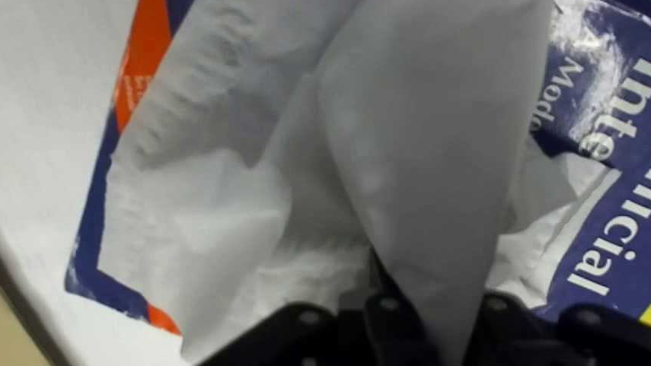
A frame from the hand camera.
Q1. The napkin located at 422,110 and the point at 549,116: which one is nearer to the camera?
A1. Going with the napkin located at 422,110.

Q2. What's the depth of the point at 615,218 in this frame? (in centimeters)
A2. That's 20.6 centimeters.

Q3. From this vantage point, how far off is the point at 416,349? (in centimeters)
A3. Approximately 10.1 centimeters.

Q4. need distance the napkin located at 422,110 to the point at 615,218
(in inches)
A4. Just about 4.1 inches.

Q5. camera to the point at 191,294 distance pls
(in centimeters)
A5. That's 17.6 centimeters.

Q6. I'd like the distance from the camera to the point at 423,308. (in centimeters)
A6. Its depth is about 13.2 centimeters.

